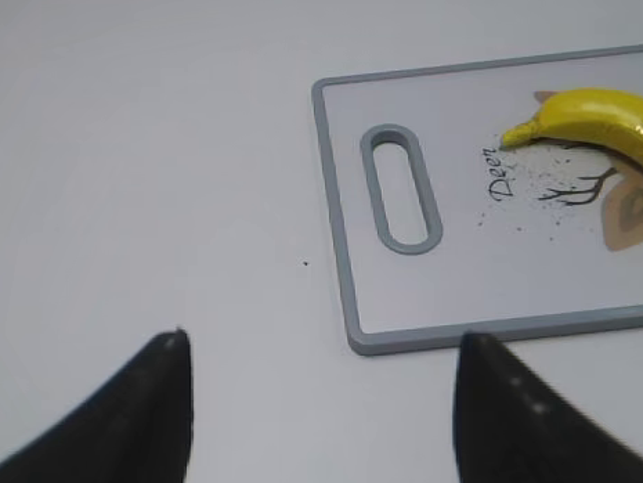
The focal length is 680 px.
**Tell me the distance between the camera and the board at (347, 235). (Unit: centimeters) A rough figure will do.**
Roughly 43 cm from the viewpoint.

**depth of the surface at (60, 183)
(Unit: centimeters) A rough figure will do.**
I'd say 47 cm.

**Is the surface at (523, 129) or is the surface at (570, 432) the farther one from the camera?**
The surface at (523, 129) is deeper.

